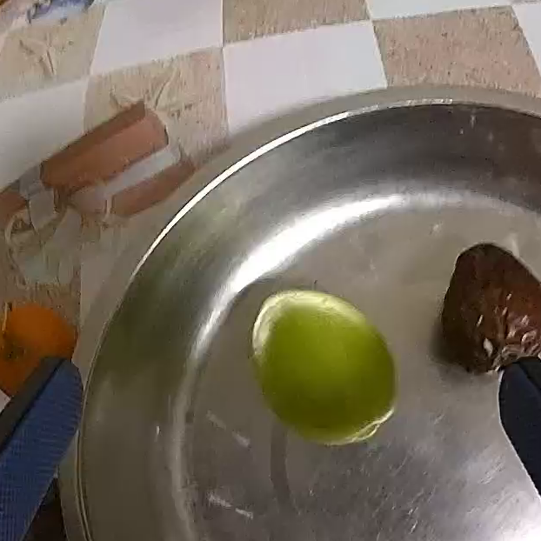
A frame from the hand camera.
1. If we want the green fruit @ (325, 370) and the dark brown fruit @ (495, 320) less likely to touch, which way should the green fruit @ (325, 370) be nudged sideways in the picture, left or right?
Left.
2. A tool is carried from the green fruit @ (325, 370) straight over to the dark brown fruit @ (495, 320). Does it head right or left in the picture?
Right.
